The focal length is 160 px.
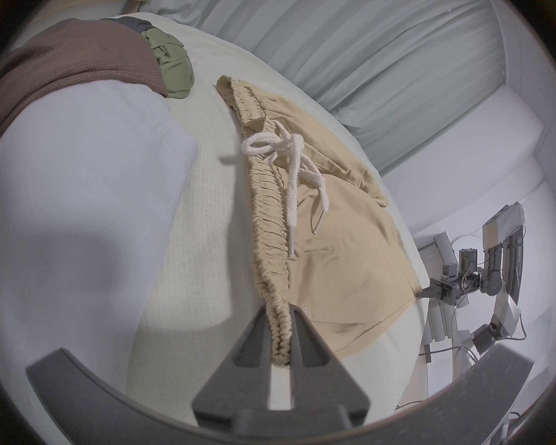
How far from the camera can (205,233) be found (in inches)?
3.40

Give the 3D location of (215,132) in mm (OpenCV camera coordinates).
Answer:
(-58, -84, 131)

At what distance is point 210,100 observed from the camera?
15.0 cm

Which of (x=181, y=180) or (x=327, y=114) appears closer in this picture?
(x=181, y=180)

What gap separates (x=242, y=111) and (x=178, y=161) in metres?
0.108

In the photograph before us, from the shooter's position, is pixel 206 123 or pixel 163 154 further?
pixel 206 123

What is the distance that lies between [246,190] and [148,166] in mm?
73

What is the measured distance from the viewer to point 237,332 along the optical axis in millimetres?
69

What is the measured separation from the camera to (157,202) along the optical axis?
62 millimetres

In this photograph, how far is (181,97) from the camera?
124mm

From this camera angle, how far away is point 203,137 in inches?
4.69

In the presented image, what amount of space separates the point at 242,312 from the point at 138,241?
0.061m

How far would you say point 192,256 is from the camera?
7.6 centimetres

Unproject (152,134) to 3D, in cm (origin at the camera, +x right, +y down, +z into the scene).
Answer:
(-6.8, -4.8, 6.5)

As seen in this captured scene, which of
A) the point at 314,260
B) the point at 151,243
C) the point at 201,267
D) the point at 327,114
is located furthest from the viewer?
the point at 327,114

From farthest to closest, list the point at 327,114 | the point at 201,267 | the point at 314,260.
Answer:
the point at 327,114 → the point at 314,260 → the point at 201,267

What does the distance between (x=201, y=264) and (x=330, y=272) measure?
10.3cm

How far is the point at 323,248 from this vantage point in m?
0.138

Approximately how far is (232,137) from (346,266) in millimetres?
170

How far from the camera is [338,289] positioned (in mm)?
130

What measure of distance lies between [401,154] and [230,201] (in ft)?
7.401

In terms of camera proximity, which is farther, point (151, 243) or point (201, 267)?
point (201, 267)

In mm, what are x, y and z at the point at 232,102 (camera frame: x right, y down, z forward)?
(-55, -146, 161)
